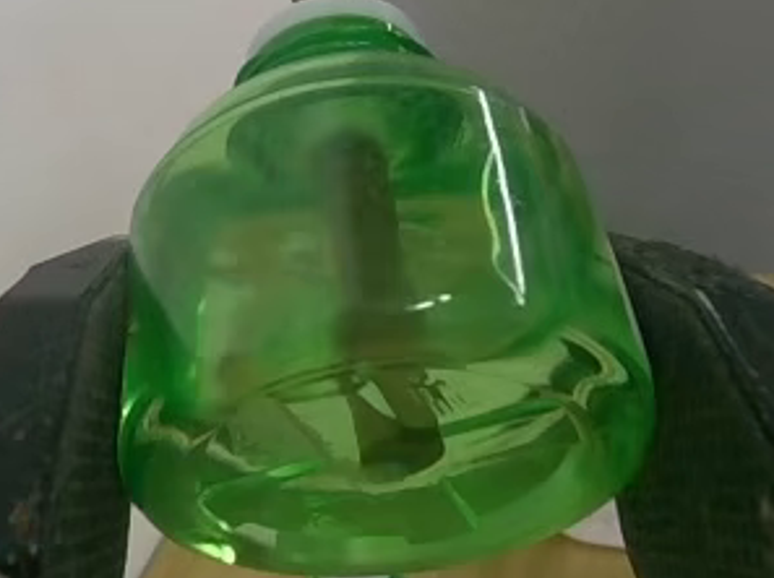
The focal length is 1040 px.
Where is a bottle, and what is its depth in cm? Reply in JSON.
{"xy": [384, 324], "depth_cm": 7.5}
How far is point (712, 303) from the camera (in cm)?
7.6
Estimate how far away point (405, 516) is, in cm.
8.1
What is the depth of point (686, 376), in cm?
7.4
